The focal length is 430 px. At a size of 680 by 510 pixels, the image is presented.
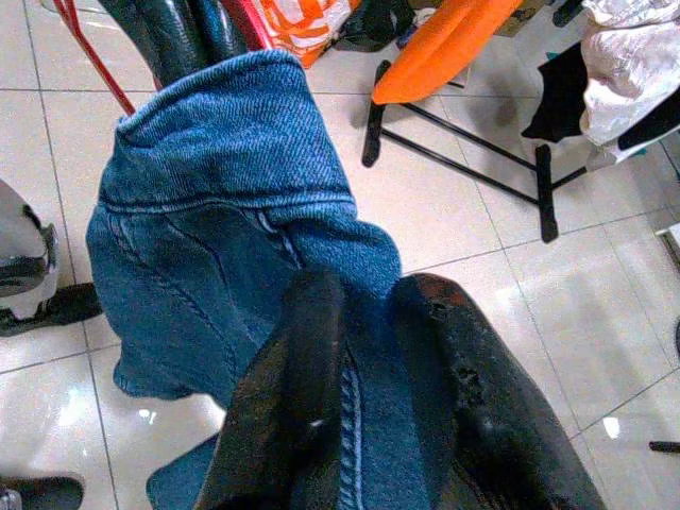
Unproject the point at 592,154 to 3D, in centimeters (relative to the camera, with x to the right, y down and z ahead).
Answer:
(62.6, -23.4, 106.2)

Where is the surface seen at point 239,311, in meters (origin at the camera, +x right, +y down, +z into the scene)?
(-0.036, 0.023, 0.157)

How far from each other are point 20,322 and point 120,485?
1.033ft

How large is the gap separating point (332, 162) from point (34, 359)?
2.748ft

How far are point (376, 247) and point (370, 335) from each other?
21mm

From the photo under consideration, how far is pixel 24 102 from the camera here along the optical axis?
0.896 meters

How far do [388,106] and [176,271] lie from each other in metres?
1.175

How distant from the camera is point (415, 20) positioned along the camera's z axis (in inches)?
52.47

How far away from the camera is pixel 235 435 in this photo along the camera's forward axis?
0.061m

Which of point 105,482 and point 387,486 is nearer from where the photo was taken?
point 387,486

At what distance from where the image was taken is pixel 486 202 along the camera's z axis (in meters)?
1.257

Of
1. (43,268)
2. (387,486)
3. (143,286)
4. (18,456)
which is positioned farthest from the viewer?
(18,456)

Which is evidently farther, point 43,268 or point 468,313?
point 43,268

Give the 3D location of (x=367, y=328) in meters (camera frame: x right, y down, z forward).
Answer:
(0.007, 0.019, 0.102)

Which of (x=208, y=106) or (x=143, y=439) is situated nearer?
(x=208, y=106)

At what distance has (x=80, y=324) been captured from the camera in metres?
0.782

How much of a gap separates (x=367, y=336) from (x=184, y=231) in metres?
0.069

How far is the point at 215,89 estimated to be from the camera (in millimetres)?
108

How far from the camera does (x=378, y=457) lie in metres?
0.106

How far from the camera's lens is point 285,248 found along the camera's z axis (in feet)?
0.347

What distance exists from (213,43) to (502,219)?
125.7cm

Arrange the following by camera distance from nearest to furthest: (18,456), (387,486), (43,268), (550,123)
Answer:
(387,486) < (43,268) < (18,456) < (550,123)

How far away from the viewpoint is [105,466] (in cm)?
72.2
